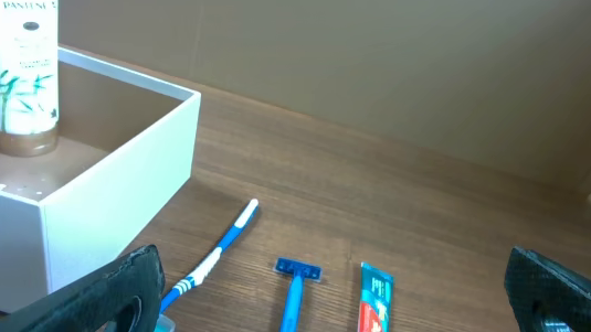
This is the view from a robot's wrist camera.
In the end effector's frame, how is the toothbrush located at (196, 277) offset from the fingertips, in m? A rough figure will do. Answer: 0.11 m to the left, then 0.14 m down, then 0.13 m forward
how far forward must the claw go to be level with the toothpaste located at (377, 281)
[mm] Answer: 169 mm
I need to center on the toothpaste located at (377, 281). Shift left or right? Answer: right
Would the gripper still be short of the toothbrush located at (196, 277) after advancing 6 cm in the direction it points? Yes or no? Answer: yes
